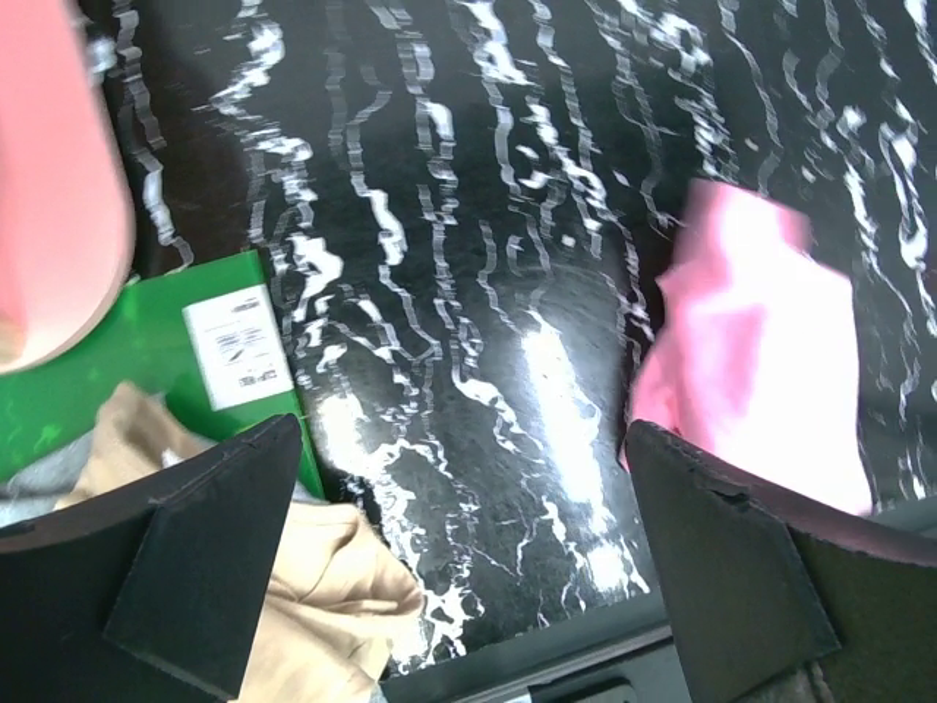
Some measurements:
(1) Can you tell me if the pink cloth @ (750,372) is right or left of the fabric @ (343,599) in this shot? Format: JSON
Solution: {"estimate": "right"}
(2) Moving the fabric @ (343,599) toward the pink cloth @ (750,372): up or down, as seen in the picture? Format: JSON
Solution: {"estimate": "up"}
